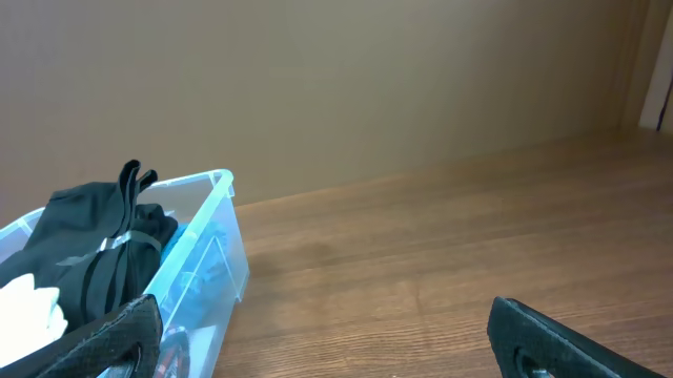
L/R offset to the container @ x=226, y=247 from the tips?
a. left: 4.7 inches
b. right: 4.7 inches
a
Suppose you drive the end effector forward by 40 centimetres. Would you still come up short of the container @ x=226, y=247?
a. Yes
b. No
b
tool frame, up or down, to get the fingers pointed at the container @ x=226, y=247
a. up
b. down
b
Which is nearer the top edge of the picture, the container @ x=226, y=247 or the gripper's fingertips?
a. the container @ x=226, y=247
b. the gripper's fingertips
a
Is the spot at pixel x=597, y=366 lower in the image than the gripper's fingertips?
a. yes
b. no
a
